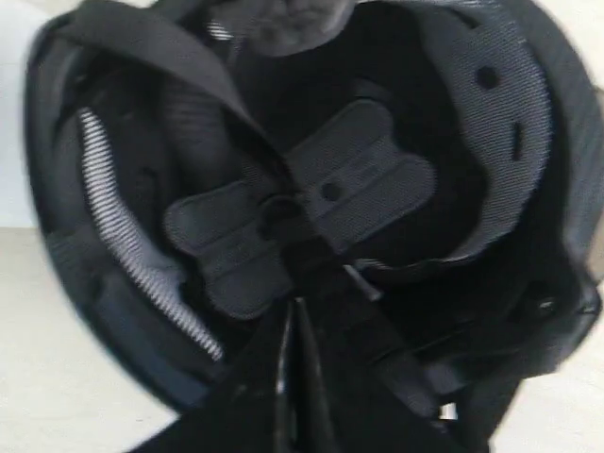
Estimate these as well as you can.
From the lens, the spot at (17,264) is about 32 centimetres away.
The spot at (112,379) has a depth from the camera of 30 centimetres.
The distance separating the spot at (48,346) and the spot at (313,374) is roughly 29 centimetres.
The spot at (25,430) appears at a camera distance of 30 centimetres.
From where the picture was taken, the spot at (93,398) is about 30 centimetres away.
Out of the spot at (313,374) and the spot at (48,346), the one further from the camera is the spot at (48,346).
